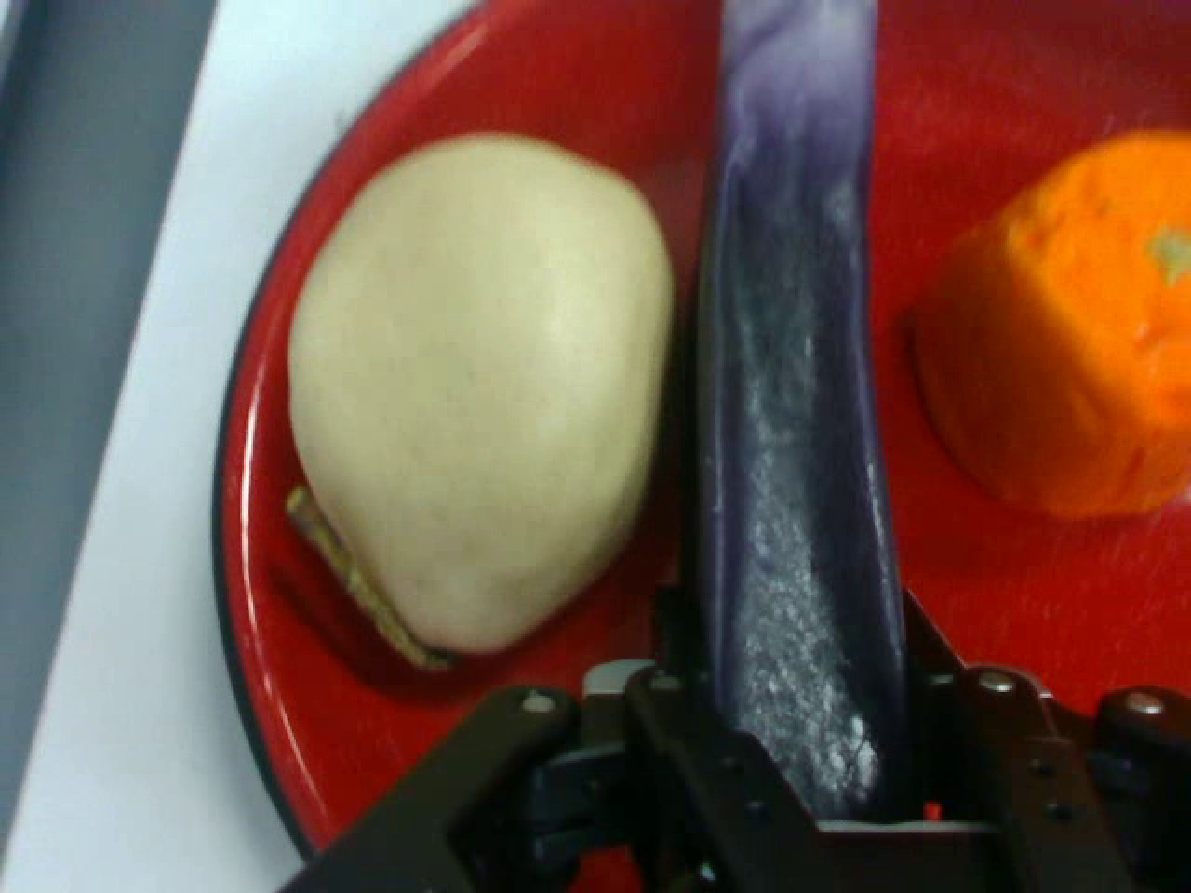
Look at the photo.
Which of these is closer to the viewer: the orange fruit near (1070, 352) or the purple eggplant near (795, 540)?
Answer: The purple eggplant
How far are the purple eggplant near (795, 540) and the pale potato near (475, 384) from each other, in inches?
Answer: ~2.5 in
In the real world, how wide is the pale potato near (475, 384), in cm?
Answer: ~7.0 cm
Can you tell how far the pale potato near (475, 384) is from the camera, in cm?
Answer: ~19.2 cm
